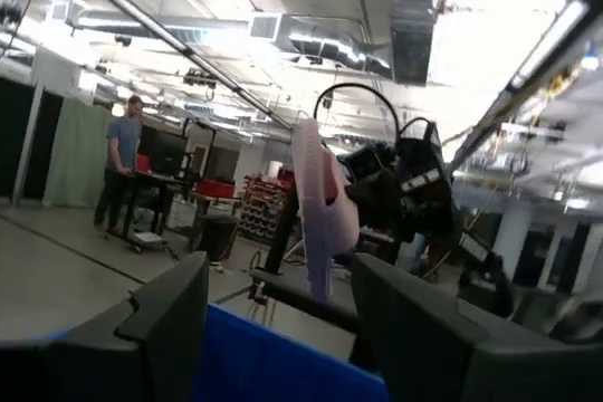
lateral offset of the pink slide from the gripper fingers? I need it in centimeters. -> Right 7.2 cm
19 cm forward along the gripper axis — would that still leave it short of the pink slide? True or false? -> True
